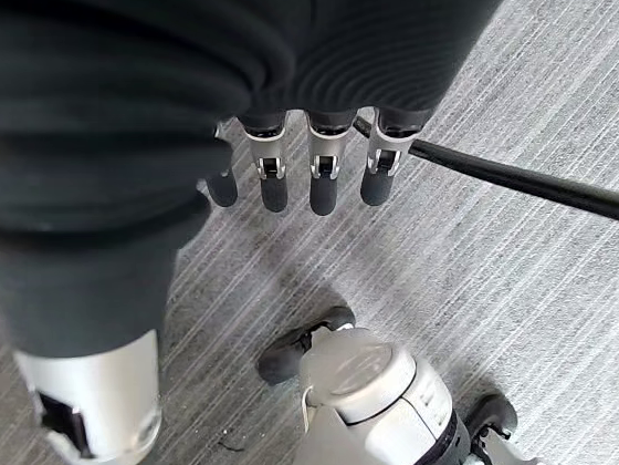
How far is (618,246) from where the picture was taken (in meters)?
0.569

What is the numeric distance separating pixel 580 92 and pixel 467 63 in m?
0.186

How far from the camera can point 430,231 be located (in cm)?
56.5

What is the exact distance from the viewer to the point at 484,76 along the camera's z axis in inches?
22.94

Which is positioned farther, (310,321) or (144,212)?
(310,321)

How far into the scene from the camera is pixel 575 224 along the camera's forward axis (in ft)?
1.868

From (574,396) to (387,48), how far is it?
27.95 inches

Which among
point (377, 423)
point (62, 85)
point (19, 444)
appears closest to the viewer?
point (62, 85)

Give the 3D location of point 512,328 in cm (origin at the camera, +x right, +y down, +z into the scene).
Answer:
(32.3, 15.4, 56.7)

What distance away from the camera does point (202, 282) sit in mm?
556

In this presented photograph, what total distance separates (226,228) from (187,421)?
322mm

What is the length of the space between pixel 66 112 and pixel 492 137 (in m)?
0.644

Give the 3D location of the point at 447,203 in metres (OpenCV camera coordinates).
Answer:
(0.217, -0.045, 0.567)

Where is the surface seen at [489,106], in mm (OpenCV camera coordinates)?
(285, -198, 583)

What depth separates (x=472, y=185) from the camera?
0.569 metres

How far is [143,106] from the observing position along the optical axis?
0.153 feet

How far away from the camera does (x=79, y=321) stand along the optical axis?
52 millimetres

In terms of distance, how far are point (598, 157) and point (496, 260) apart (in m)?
0.234

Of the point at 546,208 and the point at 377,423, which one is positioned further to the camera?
the point at 546,208

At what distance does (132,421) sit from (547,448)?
2.378ft

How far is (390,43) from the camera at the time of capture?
69mm

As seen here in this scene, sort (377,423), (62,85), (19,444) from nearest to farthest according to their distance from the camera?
(62,85) → (377,423) → (19,444)

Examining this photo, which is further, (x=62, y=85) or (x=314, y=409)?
(x=314, y=409)
